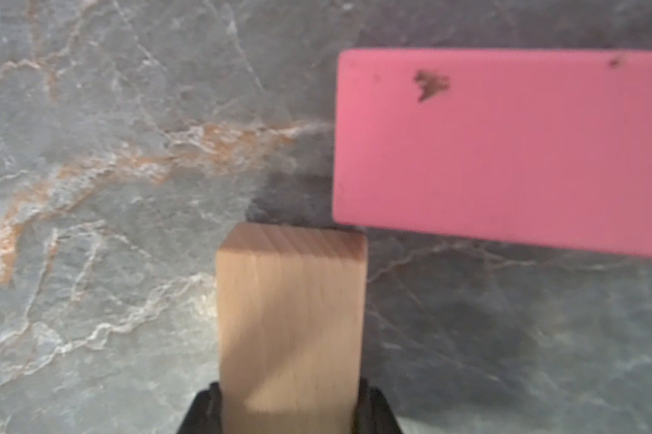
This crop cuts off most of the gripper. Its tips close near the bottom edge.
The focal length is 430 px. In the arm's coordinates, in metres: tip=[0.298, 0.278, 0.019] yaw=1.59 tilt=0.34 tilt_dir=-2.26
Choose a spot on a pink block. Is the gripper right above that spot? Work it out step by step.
Pink block: pixel (572, 150)
Where the gripper would land: (283, 422)
Gap right in the picture ≈ 0.045 m
Gap up in the picture ≈ 0.061 m
Picture right, in the arm's axes = (cos(yaw), sin(yaw)) = (cos(1.59), sin(1.59)) = (-0.019, 1.000)
Picture up, in the arm's axes = (-sin(yaw), cos(yaw)) = (-1.000, -0.019)
Move = gap right × picture right + gap up × picture up = 0.045 × (-0.019, 1.000) + 0.061 × (-1.000, -0.019) = (-0.062, 0.044) m
New position = tip + move = (0.298, 0.278) + (-0.062, 0.044) = (0.236, 0.322) m
Length of the move = √((-0.062)² + 0.044²) = 0.076 m
Lined up (within 0.02 m)? 0.076 ≥ 0.02, so no
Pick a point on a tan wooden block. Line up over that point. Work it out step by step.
Tan wooden block: pixel (289, 273)
Where the gripper would land: (283, 422)
Gap right in the picture ≈ 0.002 m
Gap up in the picture ≈ 0.036 m
Picture right, in the arm's axes = (cos(yaw), sin(yaw)) = (cos(1.59), sin(1.59)) = (-0.019, 1.000)
Picture up, in the arm's axes = (-sin(yaw), cos(yaw)) = (-1.000, -0.019)
Move = gap right × picture right + gap up × picture up = 0.002 × (-0.019, 1.000) + 0.036 × (-1.000, -0.019) = (-0.036, 0.001) m
New position = tip + move = (0.298, 0.278) + (-0.036, 0.001) = (0.262, 0.279) m
Length of the move = √((-0.036)² + 0.001²) = 0.036 m
Lined up before moving (within 0.02 m)? 0.036 ≥ 0.02, so no
